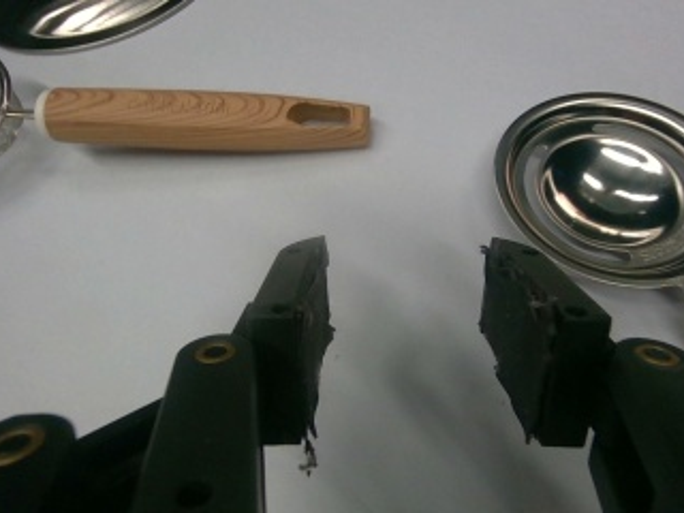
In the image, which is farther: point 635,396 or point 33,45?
point 33,45

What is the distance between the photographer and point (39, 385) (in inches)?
5.90

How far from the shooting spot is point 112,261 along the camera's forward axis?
6.68 inches

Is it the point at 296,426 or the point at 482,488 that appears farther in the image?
the point at 482,488

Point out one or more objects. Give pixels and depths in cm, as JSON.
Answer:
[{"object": "small wooden-handled strainer", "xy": [197, 116], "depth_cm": 17.1}, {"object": "slotted steel spoon", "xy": [625, 199], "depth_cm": 13.8}]

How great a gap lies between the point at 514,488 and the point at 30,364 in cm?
15.2

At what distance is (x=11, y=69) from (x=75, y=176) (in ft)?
0.308

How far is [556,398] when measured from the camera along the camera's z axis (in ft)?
0.238

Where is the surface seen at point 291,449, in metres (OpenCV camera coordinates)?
(-0.014, 0.054, 0.129)

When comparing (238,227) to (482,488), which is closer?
(482,488)

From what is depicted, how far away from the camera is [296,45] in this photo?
215 mm

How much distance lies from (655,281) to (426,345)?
0.216ft

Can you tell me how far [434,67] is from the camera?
0.195 m

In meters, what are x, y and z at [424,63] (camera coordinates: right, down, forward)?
(0.035, -0.083, 0.196)

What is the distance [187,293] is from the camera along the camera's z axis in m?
0.158

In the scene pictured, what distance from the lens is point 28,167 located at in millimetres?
200

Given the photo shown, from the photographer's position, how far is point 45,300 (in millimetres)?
166

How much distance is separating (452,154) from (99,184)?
139 mm
